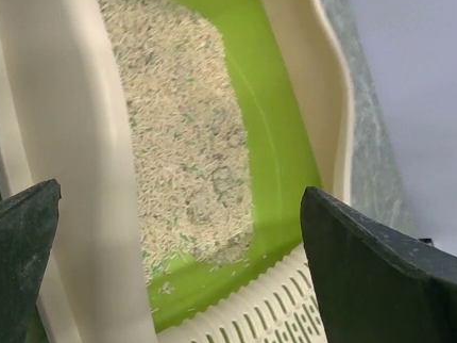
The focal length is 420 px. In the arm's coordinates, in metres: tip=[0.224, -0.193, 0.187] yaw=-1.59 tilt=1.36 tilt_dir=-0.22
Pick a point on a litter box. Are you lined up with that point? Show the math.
Litter box: at (235, 329)
Where the gripper would land if lowered straight down: (104, 214)
Offset right in the image ≈ 0.124 m
Offset up in the image ≈ -0.048 m
Image right, in the arm's axes = (cos(yaw), sin(yaw)) = (cos(-1.59), sin(-1.59)) = (-0.019, -1.000)
Image up, in the arm's axes = (-sin(yaw), cos(yaw)) = (1.000, -0.019)
Move = offset right × image right + offset up × image up = 0.124 × (-0.019, -1.000) + (-0.048) × (1.000, -0.019) = (-0.050, -0.123) m
Target = tip + move = (0.224, -0.193) + (-0.050, -0.123) = (0.174, -0.316) m
Length of the move = √((-0.050)² + (-0.123)²) = 0.133 m
Lined up (within 0.02 m)? 0.133 ≥ 0.02, so no
